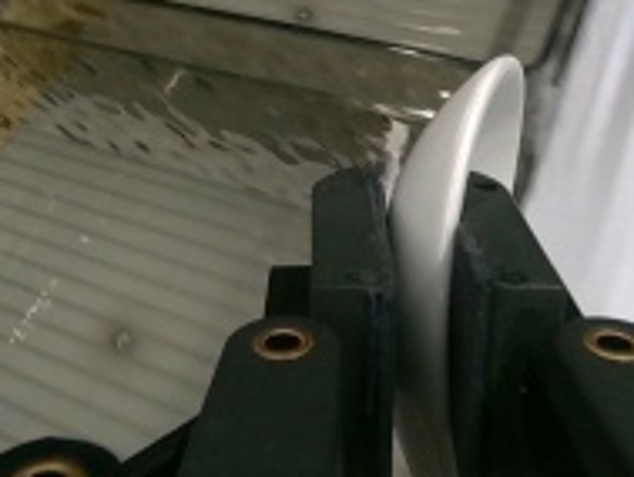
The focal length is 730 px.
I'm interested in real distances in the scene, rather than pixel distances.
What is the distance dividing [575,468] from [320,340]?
1.06 inches

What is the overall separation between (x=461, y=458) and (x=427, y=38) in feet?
0.893

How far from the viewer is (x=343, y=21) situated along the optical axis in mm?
342

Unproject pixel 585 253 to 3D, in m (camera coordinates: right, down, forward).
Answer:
(0.097, 0.005, 0.262)

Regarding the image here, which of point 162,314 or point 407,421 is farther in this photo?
point 162,314

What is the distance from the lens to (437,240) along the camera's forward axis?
0.093 m

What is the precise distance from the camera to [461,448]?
0.084 meters

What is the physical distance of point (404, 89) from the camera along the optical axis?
0.231m

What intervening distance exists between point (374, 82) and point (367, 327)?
0.166 meters

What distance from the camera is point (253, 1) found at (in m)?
0.361

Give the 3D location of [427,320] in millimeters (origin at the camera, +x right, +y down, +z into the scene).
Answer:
(14, 10, 90)

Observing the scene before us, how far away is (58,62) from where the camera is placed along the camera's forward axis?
0.280m

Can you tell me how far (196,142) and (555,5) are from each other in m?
0.175

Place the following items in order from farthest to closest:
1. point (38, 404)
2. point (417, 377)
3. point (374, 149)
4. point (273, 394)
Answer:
point (38, 404), point (374, 149), point (417, 377), point (273, 394)

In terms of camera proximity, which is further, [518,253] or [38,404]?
[38,404]

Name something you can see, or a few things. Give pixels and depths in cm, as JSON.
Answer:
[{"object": "white spoon", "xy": [451, 196], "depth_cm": 9.5}]

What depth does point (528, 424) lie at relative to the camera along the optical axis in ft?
0.262

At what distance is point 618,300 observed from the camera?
0.823 feet
